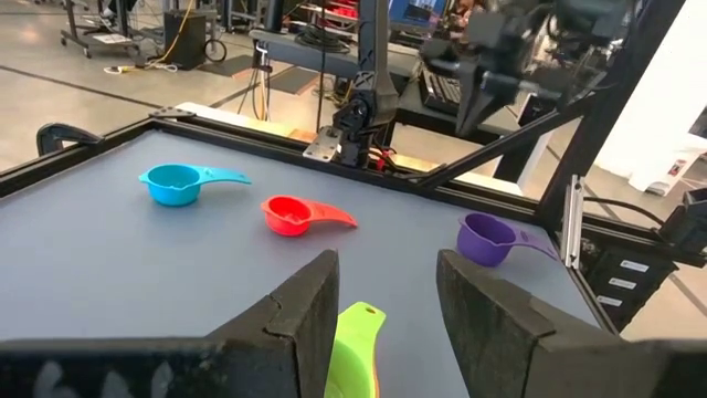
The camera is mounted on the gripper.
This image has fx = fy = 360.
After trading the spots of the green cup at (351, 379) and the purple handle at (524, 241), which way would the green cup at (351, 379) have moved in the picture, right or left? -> Right.
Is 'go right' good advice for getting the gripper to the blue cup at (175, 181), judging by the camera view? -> No.
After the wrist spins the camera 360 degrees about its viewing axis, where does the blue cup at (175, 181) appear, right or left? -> Left.
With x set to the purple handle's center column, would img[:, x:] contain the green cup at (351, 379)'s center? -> No.
